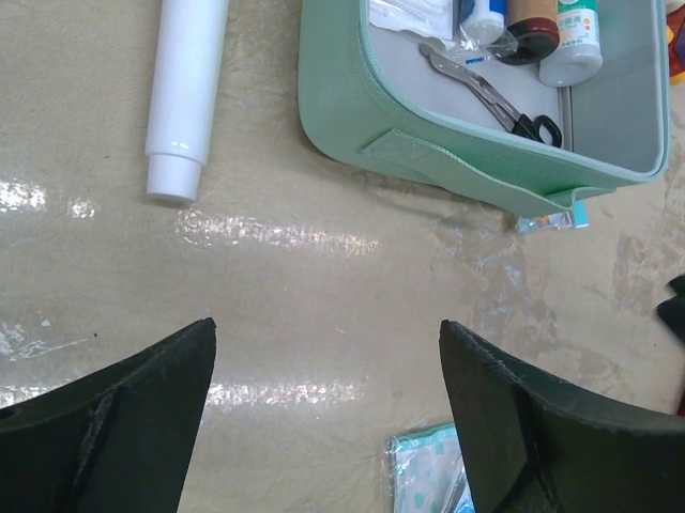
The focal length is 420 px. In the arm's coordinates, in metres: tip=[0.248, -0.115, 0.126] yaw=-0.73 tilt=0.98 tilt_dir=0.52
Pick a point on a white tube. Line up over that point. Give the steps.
White tube: at (194, 24)
Spot straight below the gripper: (250, 310)
Offset right in the picture ≈ -0.041 m
Offset up in the picture ≈ 0.149 m
Picture right, in the arm's axes = (cos(yaw), sin(yaw)) = (cos(-0.73), sin(-0.73)) = (0.745, -0.667)
Picture up, in the arm's axes = (-sin(yaw), cos(yaw)) = (0.667, 0.745)
Move = offset right × picture right + offset up × picture up = -0.041 × (0.745, -0.667) + 0.149 × (0.667, 0.745) = (0.069, 0.138) m
Goal = tip + move = (0.248, -0.115) + (0.069, 0.138) = (0.317, 0.023) m
Distance to move = √(0.069² + 0.138²) = 0.154 m
Lined up before moving (within 0.02 m)? 0.154 ≥ 0.02, so no
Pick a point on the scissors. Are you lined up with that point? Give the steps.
Scissors: at (517, 123)
Spot straight below the gripper: (250, 310)
Offset right in the picture ≈ 0.203 m
Offset up in the picture ≈ 0.144 m
Picture right, in the arm's axes = (cos(yaw), sin(yaw)) = (cos(-0.73), sin(-0.73)) = (0.745, -0.667)
Picture up, in the arm's axes = (-sin(yaw), cos(yaw)) = (0.667, 0.745)
Move = offset right × picture right + offset up × picture up = 0.203 × (0.745, -0.667) + 0.144 × (0.667, 0.745) = (0.247, -0.028) m
Goal = tip + move = (0.248, -0.115) + (0.247, -0.028) = (0.495, -0.143) m
Distance to move = √(0.247² + (-0.028)²) = 0.249 m
Lined up (within 0.02 m)? 0.249 ≥ 0.02, so no
